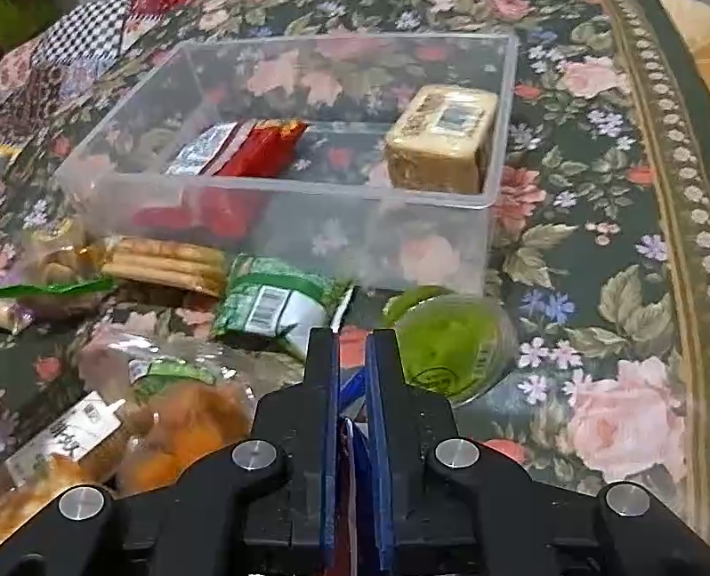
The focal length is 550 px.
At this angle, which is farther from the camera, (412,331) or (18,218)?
(18,218)

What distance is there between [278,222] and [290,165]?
0.12 metres

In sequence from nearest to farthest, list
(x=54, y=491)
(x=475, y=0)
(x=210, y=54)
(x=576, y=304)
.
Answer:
(x=54, y=491)
(x=576, y=304)
(x=210, y=54)
(x=475, y=0)

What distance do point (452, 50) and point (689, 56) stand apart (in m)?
0.21

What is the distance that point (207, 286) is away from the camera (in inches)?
10.99

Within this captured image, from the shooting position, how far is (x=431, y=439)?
8.7 cm

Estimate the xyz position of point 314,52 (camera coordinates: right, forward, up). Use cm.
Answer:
(-2.8, 35.5, 16.2)

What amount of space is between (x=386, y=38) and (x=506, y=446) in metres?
0.26

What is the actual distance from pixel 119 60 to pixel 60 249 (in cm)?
38.0

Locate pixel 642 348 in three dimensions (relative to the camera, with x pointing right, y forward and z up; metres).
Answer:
(0.131, 0.227, -0.031)

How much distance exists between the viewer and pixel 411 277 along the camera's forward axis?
0.899ft

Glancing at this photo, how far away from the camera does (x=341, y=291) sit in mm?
282

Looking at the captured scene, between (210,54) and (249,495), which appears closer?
(249,495)

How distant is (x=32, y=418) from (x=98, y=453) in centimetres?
9.6

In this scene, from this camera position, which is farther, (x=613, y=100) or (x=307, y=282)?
(x=613, y=100)

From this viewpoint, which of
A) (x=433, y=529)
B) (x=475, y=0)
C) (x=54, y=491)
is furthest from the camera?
(x=475, y=0)

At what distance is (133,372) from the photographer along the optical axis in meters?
0.21

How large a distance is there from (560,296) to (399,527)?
0.698 feet

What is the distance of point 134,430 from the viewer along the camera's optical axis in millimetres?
216

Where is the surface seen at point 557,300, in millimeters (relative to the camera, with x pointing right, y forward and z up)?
(99, 258, -8)

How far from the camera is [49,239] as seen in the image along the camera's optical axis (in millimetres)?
302

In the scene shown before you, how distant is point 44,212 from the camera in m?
0.40

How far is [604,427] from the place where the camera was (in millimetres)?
212
